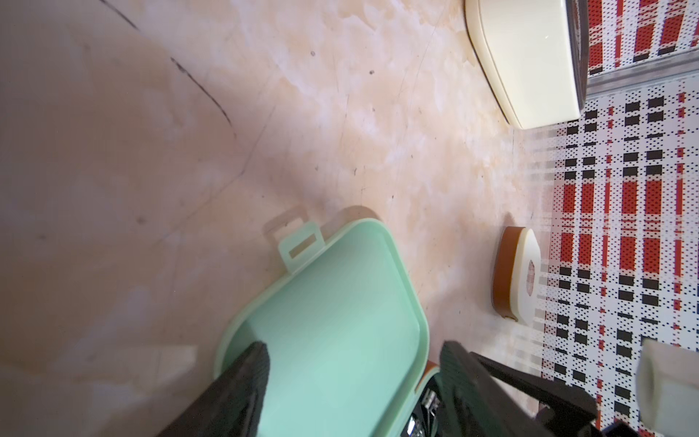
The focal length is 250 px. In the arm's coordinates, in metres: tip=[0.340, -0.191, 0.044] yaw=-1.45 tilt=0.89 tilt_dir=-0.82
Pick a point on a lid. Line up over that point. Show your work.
Lid: pixel (338, 321)
Spot straight below the gripper: (311, 332)
Offset right in the picture ≈ 0.017 m
Offset up in the picture ≈ 0.000 m
Picture right, in the arm's axes = (cos(yaw), sin(yaw)) = (cos(-1.45), sin(-1.45)) = (0.121, -0.993)
Picture up, in the arm's axes = (-sin(yaw), cos(yaw)) = (0.993, 0.121)
Move = offset right * picture right + offset up * picture up = 0.017 * (0.121, -0.993) + 0.000 * (0.993, 0.121) = (0.002, -0.017) m
Target = tip + move = (0.340, -0.191) + (0.002, -0.017) = (0.342, -0.208) m
Length of the move = sqrt(0.002^2 + (-0.017)^2) = 0.017 m
Already lined up (within 0.02 m)? 0.017 < 0.02, so yes
